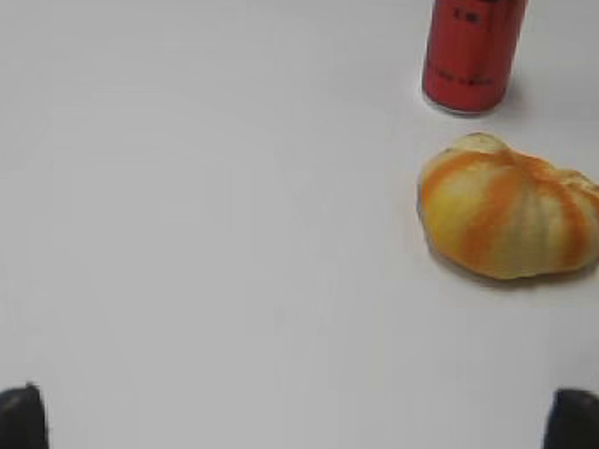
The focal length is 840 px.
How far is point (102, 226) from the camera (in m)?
0.462
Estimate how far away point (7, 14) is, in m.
0.612
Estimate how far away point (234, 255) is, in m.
0.448
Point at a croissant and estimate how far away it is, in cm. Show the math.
Position in the image: (505, 214)
Edges: (487, 275), (536, 159)
Span in the image = √((536 - 487)² + (275 - 159)²) = 126 px
Physical span ≈ 6.5 cm
Depth = focal length × physical span / span in the image = 840 × 6.5 / 126 = 43.3 cm
